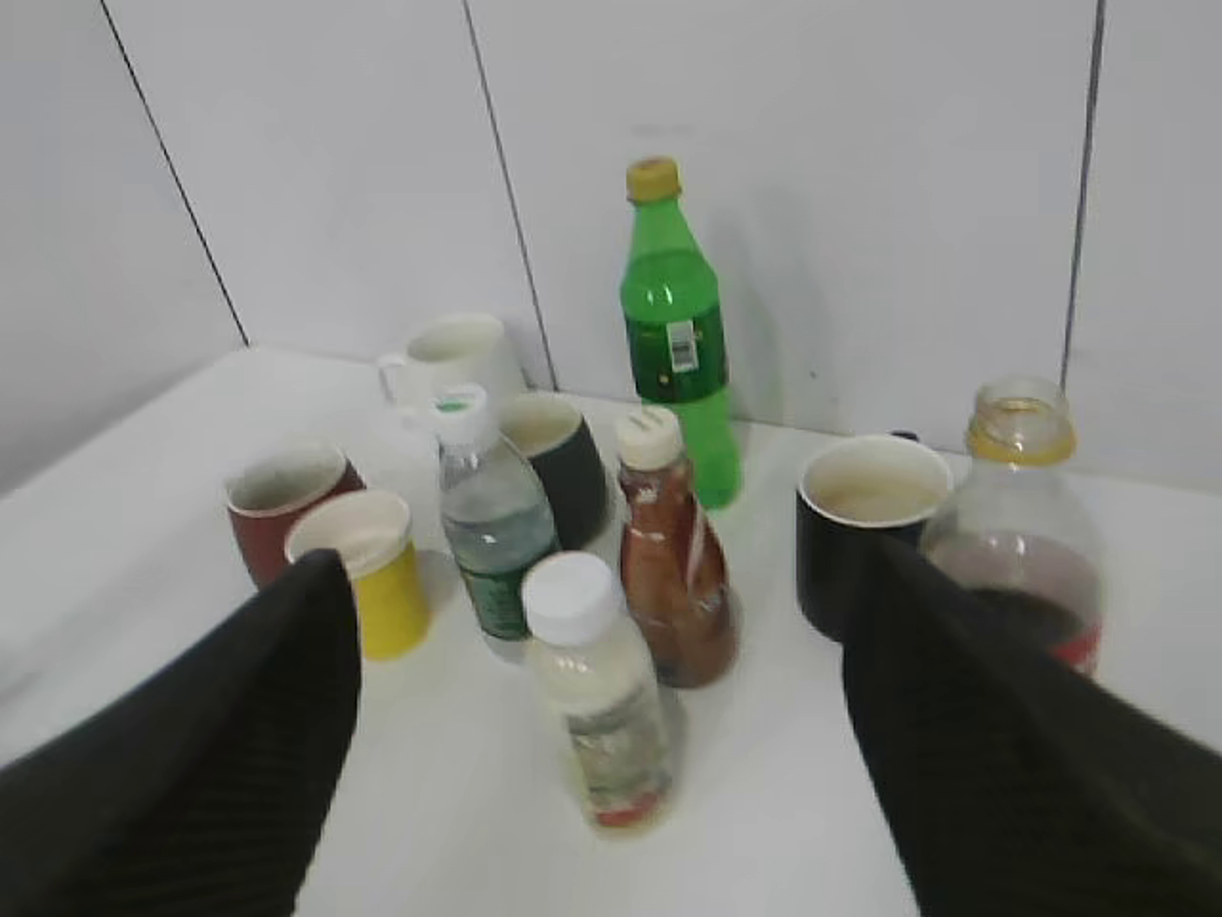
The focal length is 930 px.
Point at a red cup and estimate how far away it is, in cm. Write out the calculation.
Location: (302, 476)
Opposite edges: (238, 543), (334, 447)
Apparent span = sqrt((334 - 238)^2 + (543 - 447)^2) = 136 px
Physical span ≈ 8.2 cm
Depth = focal length * physical span / apparent span = 930 * 8.2 / 136 = 56.1 cm
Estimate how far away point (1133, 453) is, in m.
0.565
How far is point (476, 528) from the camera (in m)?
0.489
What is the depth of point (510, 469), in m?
0.494
